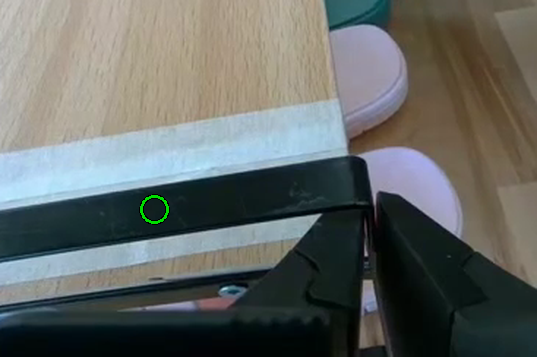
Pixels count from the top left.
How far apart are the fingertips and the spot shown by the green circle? 2.0 inches
